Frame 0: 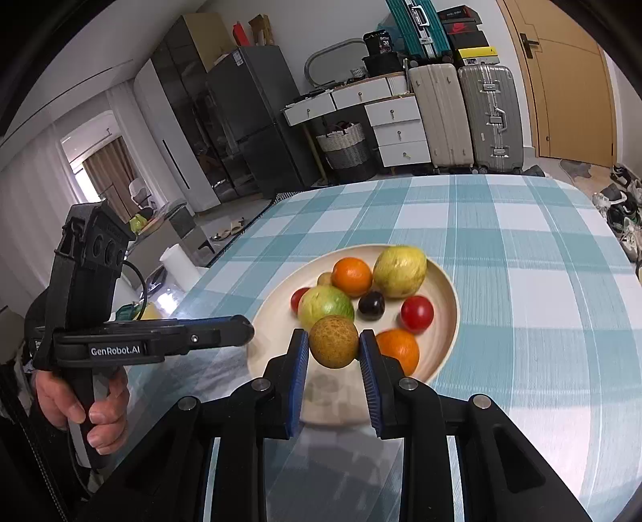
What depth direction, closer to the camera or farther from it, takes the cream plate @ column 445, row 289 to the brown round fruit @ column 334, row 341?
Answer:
Closer
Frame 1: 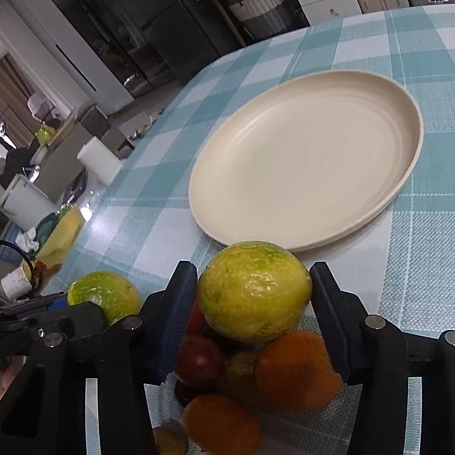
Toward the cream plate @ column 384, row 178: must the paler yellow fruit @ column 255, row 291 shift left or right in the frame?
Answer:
Right
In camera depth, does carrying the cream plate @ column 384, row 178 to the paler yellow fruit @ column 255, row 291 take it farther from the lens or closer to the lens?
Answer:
Closer
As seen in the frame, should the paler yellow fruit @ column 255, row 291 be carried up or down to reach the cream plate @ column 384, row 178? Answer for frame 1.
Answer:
Up
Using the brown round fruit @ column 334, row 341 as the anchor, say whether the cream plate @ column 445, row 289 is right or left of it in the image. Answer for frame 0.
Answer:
Right
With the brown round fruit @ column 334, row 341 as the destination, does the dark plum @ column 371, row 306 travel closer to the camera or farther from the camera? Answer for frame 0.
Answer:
Closer
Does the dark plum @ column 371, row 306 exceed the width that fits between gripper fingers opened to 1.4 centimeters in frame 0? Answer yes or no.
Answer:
Yes
